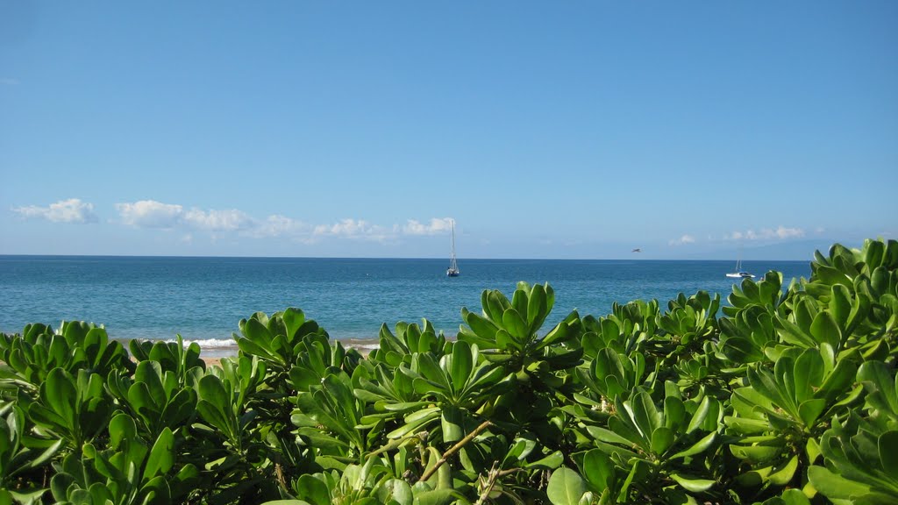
[INFO] width of the stem at pixel (454, 450) (cm): 1.0
[INFO] the green leaf at pixel (62, 395) aperture needed (cm): 5.0
[INFO] Euclidean the green leaf at pixel (62, 395)–the stem at pixel (454, 450) (cm): 60.6
